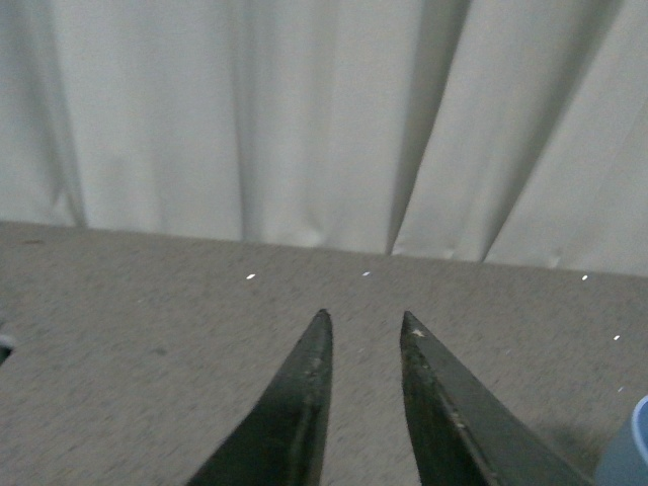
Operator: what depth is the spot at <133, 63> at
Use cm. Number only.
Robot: 40.8
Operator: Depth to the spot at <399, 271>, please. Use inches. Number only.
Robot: 20.2
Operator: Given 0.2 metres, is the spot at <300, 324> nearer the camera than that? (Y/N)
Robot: N.
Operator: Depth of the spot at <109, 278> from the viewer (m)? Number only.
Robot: 0.464
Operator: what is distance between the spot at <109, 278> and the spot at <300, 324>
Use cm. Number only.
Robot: 22.9
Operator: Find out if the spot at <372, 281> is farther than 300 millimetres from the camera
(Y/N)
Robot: Y.
